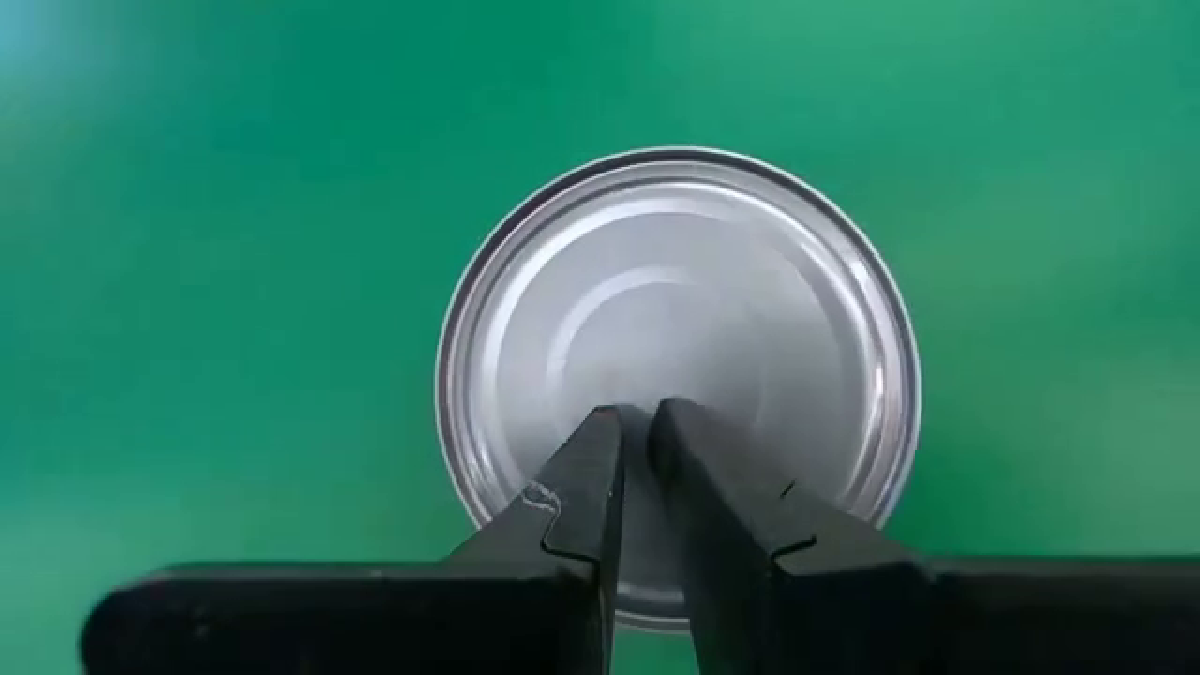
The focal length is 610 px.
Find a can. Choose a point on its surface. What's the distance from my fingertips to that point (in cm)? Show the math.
Where the fingertips would meet: at (659, 443), depth ≈ 10.9 cm
Can: at (677, 278), depth ≈ 11.1 cm
Ahead = object depth - fingertip depth = 11.1 - 10.9 = 0.2 cm
Right of the fingertips ≈ 0.4 cm
Down from the fingertips ≈ -3.0 cm
Total distance = sqrt(ahead^2 + right^2 + down^2) = sqrt(0.2^2 + 0.4^2 + (-3.0)^2) = 3.0 cm
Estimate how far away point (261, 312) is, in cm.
13.3
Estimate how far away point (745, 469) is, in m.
0.078
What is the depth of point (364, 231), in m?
0.130
